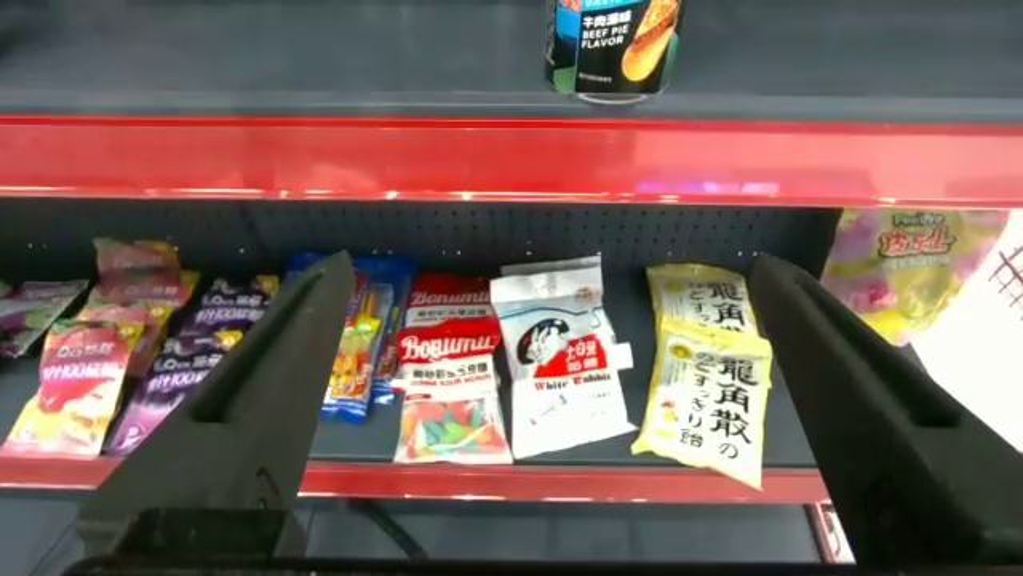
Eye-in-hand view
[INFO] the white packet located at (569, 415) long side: 21cm.
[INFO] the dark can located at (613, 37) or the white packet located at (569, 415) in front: The dark can.
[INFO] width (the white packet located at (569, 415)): 13cm.
